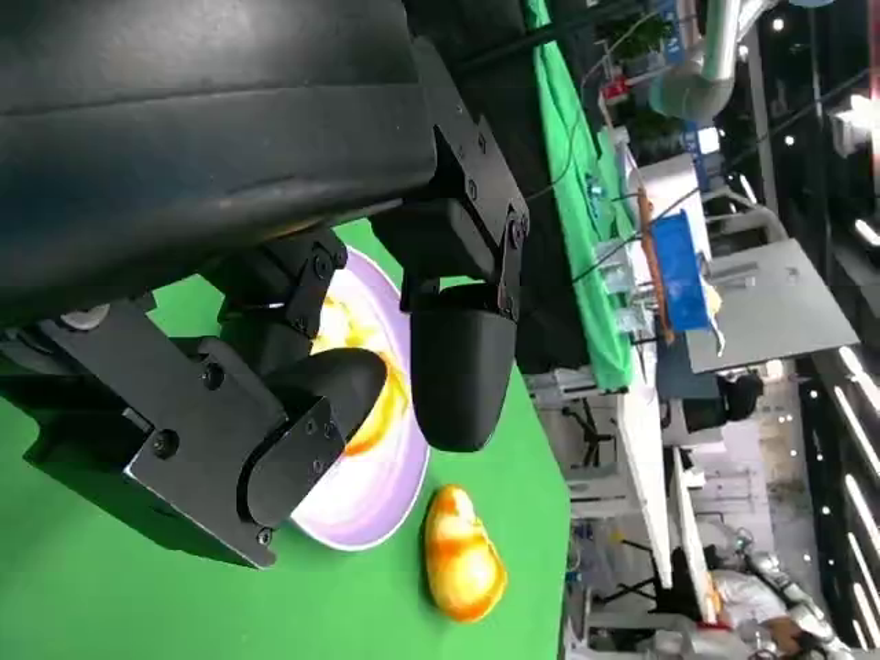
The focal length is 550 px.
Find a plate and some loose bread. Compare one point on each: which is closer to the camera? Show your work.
Plate: at (360, 510), depth ≈ 36.2 cm
Loose bread: at (462, 556), depth ≈ 41.1 cm
Compare the depths: 36.2 < 41.1
Answer: plate
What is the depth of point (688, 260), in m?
1.06
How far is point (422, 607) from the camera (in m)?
0.41
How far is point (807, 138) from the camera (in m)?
4.15
